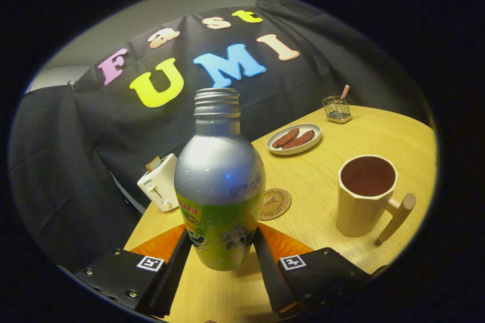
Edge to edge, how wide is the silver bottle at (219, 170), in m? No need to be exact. It measures about 0.06 meters.
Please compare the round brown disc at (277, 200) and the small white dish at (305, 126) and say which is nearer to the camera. Going with the round brown disc.
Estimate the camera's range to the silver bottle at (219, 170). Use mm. The depth is 80 millimeters.
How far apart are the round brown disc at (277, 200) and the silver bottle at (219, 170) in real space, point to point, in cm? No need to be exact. Roughly 26 centimeters.
